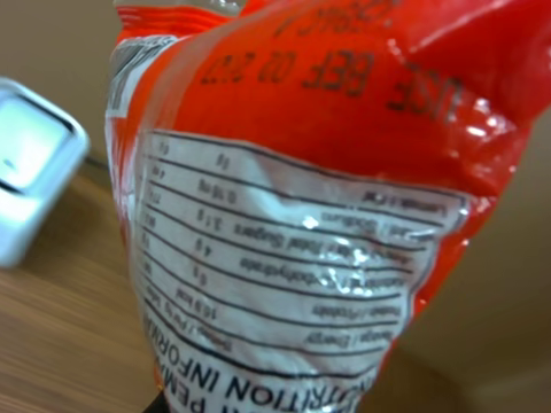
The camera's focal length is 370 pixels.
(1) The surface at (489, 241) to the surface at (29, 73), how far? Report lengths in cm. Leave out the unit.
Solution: 54.8
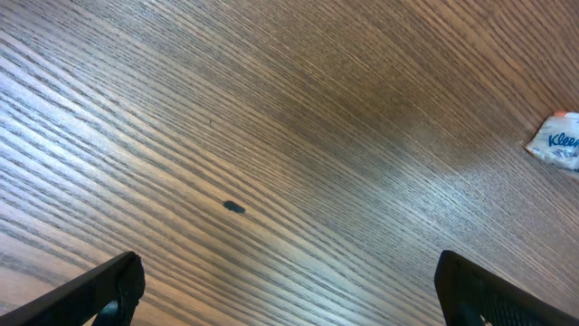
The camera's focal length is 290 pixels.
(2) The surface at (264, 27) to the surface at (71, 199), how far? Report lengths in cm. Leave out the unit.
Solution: 13.7
